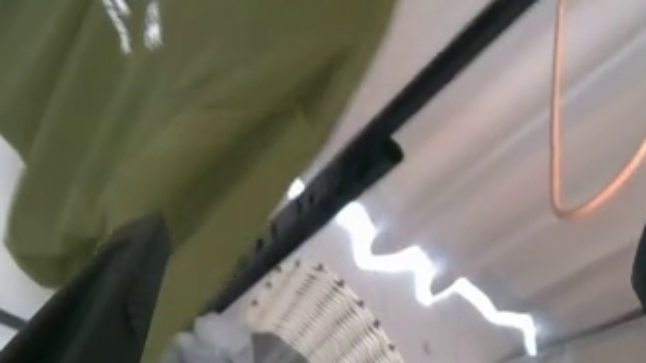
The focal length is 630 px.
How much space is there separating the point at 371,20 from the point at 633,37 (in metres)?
0.983

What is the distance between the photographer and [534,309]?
65.14 inches

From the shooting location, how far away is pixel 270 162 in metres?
0.322

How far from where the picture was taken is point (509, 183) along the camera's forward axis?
4.475 ft

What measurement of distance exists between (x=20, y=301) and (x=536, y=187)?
3.346ft

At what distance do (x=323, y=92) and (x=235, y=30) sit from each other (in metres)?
0.059

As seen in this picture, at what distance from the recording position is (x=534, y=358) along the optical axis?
4.896ft

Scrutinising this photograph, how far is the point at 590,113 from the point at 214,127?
1.052m

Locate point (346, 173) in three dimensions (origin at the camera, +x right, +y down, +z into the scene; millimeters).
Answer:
(20, -6, 531)

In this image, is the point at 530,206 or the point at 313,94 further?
the point at 530,206

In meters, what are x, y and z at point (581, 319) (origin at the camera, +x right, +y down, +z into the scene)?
(0.707, 0.375, 1.650)

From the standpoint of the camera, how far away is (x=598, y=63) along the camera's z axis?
113.8 cm

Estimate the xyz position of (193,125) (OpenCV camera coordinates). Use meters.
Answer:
(-0.068, -0.029, 0.339)

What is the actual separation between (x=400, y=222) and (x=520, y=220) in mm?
283

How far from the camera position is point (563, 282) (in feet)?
5.102

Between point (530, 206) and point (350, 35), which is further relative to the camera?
point (530, 206)

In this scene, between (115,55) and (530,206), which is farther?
(530,206)

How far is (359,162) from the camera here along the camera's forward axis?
518mm

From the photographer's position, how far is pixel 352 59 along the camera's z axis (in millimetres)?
291

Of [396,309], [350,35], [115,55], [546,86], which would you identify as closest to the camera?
[350,35]

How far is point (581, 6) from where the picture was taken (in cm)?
107.8

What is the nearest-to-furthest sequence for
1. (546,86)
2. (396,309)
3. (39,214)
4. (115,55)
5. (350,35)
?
(350,35) → (115,55) → (39,214) → (546,86) → (396,309)

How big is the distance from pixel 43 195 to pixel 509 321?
1.426 metres
